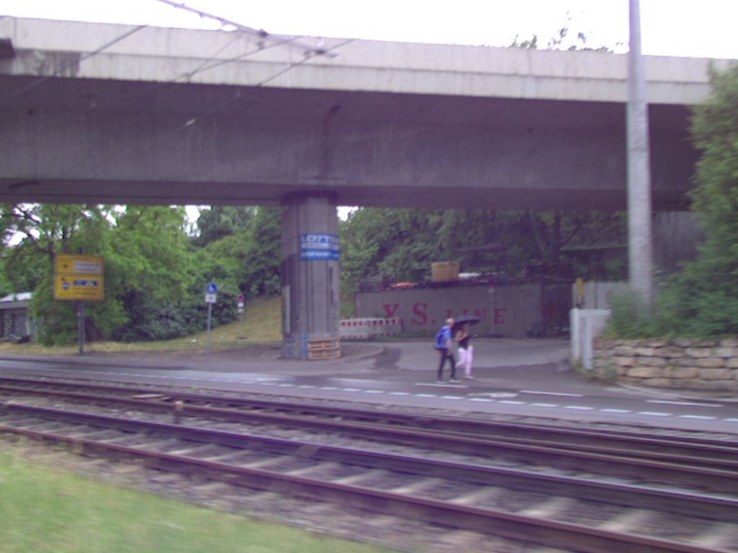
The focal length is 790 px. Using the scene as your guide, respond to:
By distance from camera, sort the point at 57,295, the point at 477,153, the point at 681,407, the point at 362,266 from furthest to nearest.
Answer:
the point at 362,266, the point at 57,295, the point at 477,153, the point at 681,407

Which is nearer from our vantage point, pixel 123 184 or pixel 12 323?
pixel 123 184

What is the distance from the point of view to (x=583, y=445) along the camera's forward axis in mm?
9511

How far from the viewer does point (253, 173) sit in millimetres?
28764

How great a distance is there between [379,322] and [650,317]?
24836 mm

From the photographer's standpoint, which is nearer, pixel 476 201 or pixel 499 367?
pixel 499 367

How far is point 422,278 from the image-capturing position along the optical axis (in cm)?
5351

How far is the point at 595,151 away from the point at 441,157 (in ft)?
20.7

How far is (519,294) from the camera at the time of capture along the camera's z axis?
3903 centimetres

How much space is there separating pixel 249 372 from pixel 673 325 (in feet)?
48.2

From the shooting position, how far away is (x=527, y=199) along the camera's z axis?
109 feet

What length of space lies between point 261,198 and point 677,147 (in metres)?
16.6

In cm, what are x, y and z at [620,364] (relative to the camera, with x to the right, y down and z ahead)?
(634, 219, 2060)

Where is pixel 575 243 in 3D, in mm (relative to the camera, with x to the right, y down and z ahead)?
(12624, -1988, 50150)

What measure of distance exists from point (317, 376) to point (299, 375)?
103 centimetres

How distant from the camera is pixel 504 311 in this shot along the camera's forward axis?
130 ft

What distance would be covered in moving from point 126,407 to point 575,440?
29.9ft

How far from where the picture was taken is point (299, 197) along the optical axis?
1221 inches

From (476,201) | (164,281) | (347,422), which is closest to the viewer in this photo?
(347,422)

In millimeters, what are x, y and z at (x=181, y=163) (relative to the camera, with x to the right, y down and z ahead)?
(-6678, -3888, 27926)

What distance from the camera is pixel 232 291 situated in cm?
6069

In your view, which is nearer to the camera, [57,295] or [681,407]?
[681,407]

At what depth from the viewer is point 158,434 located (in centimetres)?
1005
